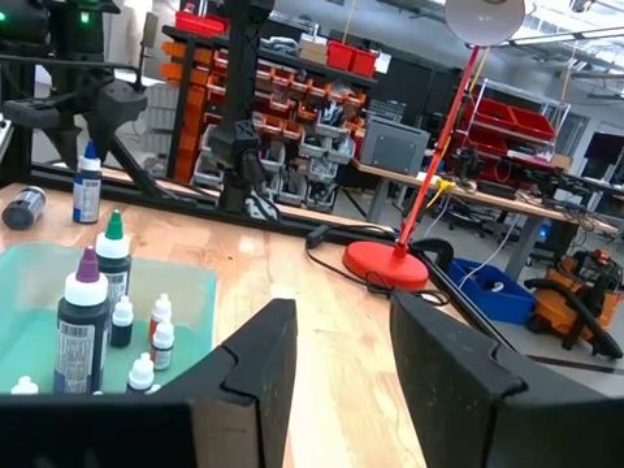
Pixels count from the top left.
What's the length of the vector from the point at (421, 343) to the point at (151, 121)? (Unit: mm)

2862 mm

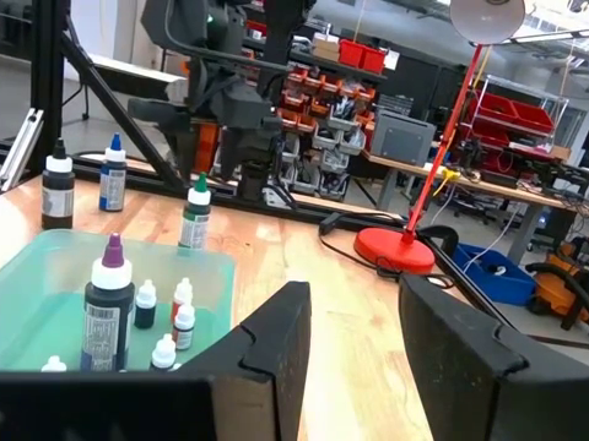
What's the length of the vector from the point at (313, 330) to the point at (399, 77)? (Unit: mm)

3517 mm

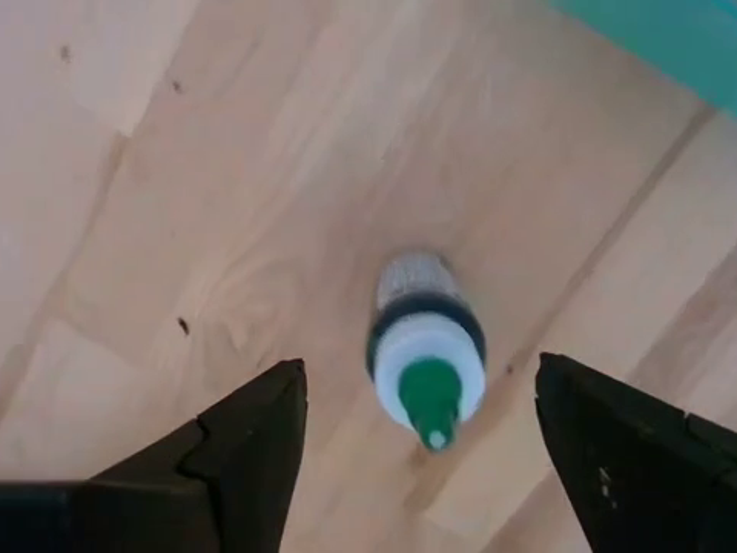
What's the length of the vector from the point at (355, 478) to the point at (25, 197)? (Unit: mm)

198 mm

